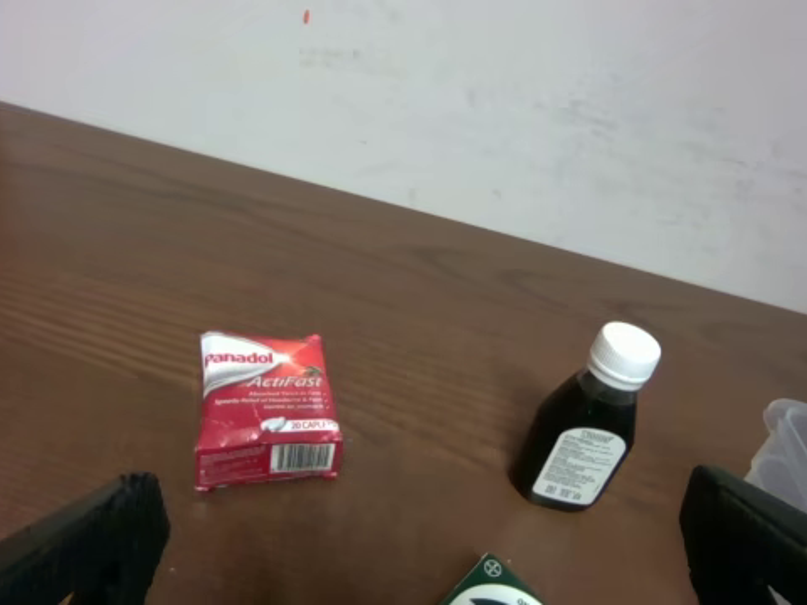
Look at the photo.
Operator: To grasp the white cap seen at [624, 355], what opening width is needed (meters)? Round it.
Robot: 0.03 m
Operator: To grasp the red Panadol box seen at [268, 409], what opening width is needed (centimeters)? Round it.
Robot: 7 cm
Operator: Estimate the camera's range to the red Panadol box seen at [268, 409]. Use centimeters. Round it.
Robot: 27 cm
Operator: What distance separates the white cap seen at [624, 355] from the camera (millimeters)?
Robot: 255 mm
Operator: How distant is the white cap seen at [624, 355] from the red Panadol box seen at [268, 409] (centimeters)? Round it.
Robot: 18 cm
